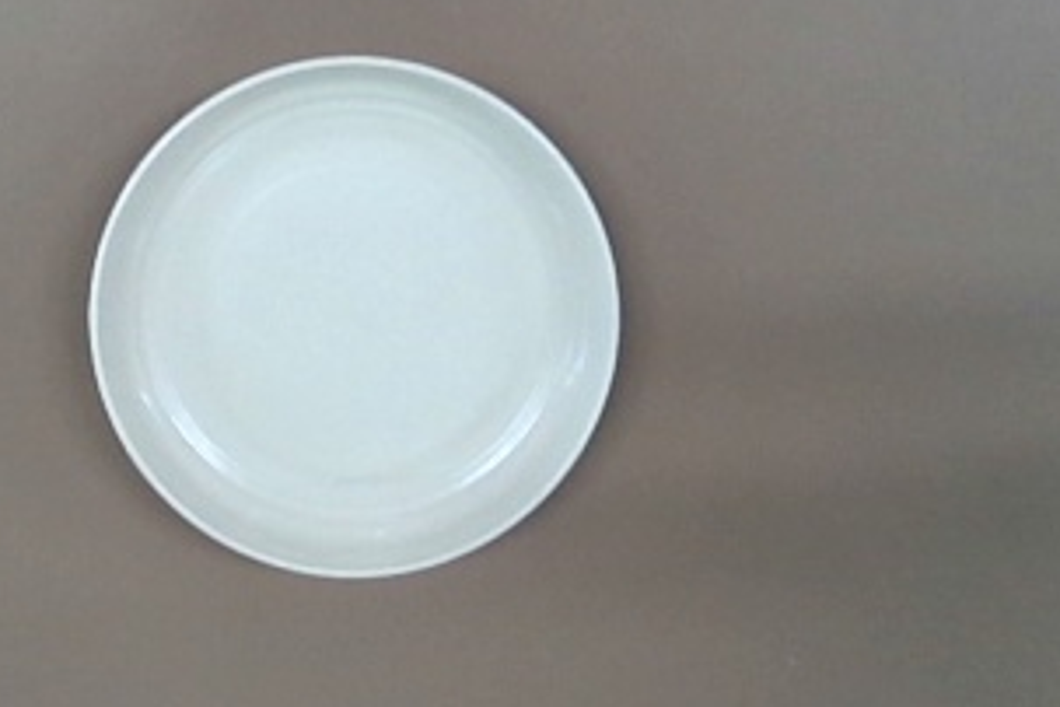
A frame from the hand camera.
Q: Find the true width of the beige plate.
A: I'd put it at 20.0 cm.
